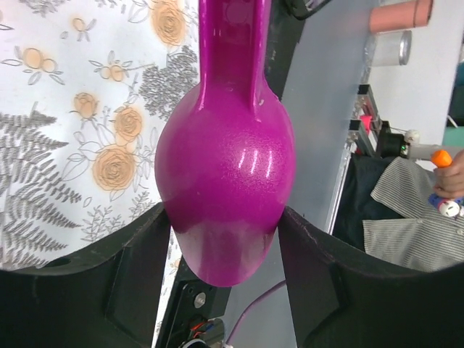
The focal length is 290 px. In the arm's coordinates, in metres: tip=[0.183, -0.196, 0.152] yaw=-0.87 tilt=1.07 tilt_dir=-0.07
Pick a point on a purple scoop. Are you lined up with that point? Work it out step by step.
Purple scoop: pixel (225, 159)
Spot straight below the gripper: (94, 177)
Offset right in the picture ~ -0.032 m (measured in the arm's xy plane; from this camera angle, the point appears right of the landing spot)
Offset up in the picture ~ 0.033 m
Picture right, in the arm's axes = (cos(yaw), sin(yaw)) = (cos(-0.87), sin(-0.87)) = (0.645, -0.764)
Picture up, in the arm's axes = (-sin(yaw), cos(yaw)) = (0.764, 0.645)
Move = offset right * picture right + offset up * picture up = -0.032 * (0.645, -0.764) + 0.033 * (0.764, 0.645) = (0.005, 0.046) m
New position = tip + move = (0.183, -0.196) + (0.005, 0.046) = (0.188, -0.150) m
Distance to move = sqrt(0.005**2 + 0.046**2) = 0.046 m
Lined up (within 0.02 m)? 0.046 >= 0.02, so no
